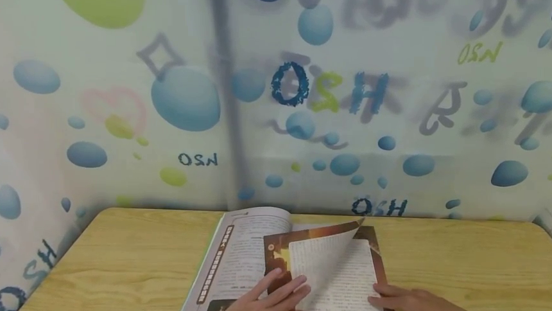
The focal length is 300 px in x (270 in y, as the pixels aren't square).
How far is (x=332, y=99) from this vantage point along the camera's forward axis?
518 millimetres

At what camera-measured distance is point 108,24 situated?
47.9cm

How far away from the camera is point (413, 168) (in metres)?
0.597

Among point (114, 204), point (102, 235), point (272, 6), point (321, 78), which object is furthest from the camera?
point (114, 204)

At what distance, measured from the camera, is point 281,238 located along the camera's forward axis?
467 mm

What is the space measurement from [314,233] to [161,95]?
36.6 cm

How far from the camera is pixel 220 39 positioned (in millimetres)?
476

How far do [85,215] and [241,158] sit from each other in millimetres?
380

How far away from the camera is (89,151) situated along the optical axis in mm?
623

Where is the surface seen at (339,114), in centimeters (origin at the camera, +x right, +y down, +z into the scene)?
(11.2, -8.0, 53.4)

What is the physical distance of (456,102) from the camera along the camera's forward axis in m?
0.519

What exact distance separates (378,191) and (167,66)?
1.591 feet

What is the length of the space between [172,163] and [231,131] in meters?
0.155

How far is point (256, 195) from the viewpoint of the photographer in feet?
2.240

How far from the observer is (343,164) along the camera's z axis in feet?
1.983

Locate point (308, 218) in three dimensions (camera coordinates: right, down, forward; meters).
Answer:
(0.074, 0.158, 0.675)

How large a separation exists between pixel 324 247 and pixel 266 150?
0.234m

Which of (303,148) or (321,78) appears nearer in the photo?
(321,78)

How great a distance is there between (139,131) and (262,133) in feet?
0.750

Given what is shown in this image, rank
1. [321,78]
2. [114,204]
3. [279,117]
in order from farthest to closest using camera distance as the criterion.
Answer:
1. [114,204]
2. [279,117]
3. [321,78]

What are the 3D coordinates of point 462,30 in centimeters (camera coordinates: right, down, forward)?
(27.3, -20.3, 43.5)

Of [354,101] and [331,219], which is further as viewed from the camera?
[331,219]

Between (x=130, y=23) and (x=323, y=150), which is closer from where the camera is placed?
(x=130, y=23)
